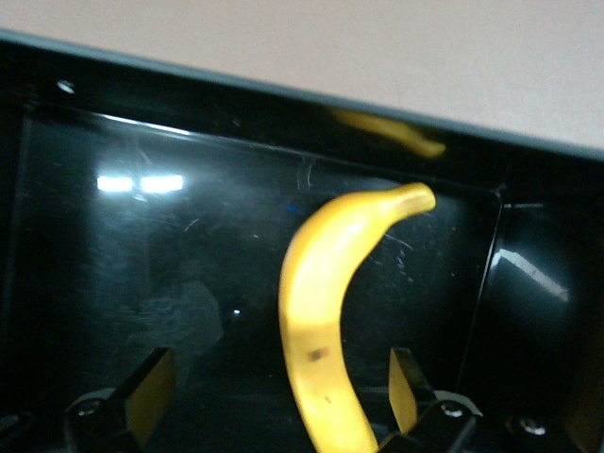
How far off is the box floor at (x=142, y=264) from the spot at pixel (x=534, y=338)? Answer: 0.231m
Out of the spot at pixel (x=19, y=34) and the box floor at (x=142, y=264), which one is the farther away? Answer: The box floor at (x=142, y=264)
How much further from the camera does the spot at pixel (x=430, y=288) appear to be than the banana at (x=330, y=283)? Answer: 0.040m
Estimate how far from the lens the spot at pixel (x=337, y=230) is. Answer: 0.193m
Find the distance between the spot at pixel (x=159, y=315) and the camera. Answer: 0.233m
Estimate the distance from the camera to the spot at pixel (x=534, y=338). Answer: 0.193m
I'd like the distance from the camera to the spot at pixel (x=294, y=40). Answer: 0.218m
Distance from the spot at pixel (x=77, y=101) to the banana at (x=330, y=283)? Answer: 0.174m
